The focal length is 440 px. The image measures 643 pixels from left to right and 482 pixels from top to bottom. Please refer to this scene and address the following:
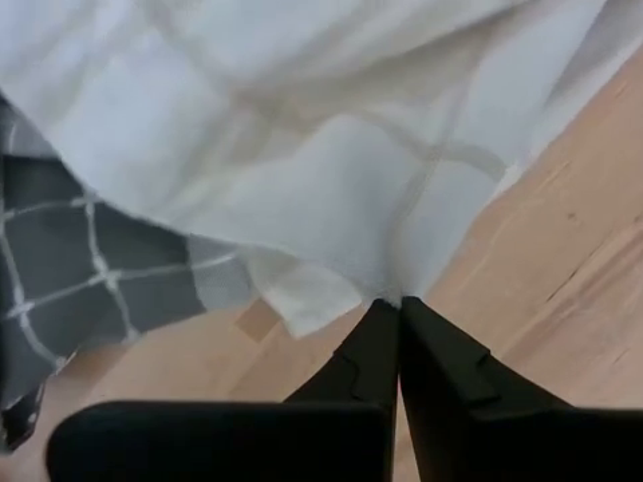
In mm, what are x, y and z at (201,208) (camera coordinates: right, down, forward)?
(-45, -12, 167)

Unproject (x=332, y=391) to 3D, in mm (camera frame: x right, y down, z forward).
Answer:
(2, 21, 61)

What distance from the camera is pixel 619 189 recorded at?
19.6 centimetres

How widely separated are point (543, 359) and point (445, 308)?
5.7 centimetres

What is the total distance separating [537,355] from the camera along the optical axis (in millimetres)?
209

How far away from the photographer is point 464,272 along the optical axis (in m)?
0.205

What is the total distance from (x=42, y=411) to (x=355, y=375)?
0.714 feet

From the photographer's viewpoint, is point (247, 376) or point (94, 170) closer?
point (94, 170)

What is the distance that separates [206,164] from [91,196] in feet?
0.167

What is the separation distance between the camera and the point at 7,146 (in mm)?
178

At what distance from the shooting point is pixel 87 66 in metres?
0.161

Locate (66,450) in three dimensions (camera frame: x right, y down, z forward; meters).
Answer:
(-0.021, 0.017, 0.037)

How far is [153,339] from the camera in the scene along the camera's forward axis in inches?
8.36

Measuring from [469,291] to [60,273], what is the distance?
6.88 inches

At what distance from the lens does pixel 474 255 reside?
204 millimetres

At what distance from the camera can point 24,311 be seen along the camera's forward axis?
6.59 inches

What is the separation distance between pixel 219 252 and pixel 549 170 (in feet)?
0.506

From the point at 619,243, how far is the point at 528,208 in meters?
0.048

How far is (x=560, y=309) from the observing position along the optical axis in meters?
0.205
